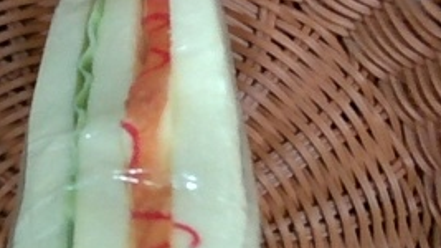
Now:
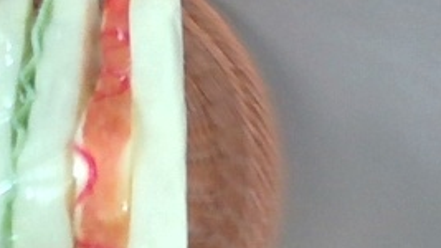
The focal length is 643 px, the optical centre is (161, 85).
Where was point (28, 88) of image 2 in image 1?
moved
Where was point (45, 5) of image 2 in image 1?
moved
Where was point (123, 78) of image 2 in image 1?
moved
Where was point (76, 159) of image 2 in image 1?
moved
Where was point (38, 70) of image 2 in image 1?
moved
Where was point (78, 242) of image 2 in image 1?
moved
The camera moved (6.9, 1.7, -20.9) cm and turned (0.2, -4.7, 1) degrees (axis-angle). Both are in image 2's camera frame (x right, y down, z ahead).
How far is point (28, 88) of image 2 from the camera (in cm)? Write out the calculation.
In image 1: it moved, so can't triangulate
Depth by eye ≈ 13.3 cm
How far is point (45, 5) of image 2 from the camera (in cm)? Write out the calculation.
In image 1: it moved, so can't triangulate
Depth by eye ≈ 14.5 cm
